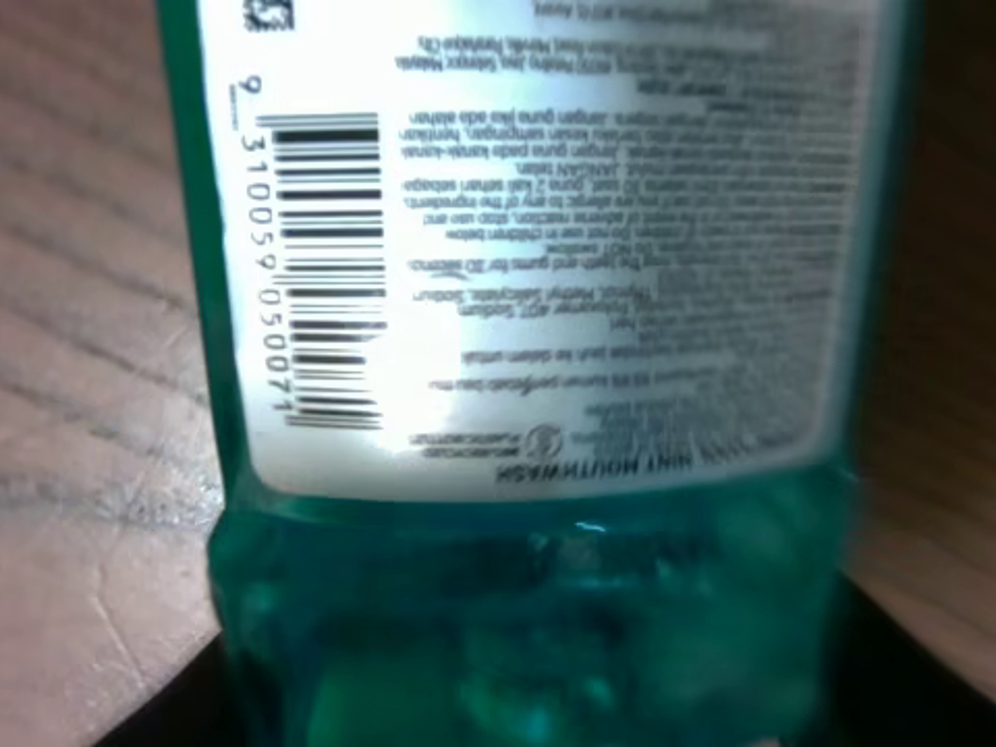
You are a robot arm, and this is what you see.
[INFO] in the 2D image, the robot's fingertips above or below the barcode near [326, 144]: Below
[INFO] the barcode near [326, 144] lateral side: Left
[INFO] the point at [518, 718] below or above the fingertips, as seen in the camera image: Below
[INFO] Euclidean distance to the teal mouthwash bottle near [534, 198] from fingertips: 0.063 m
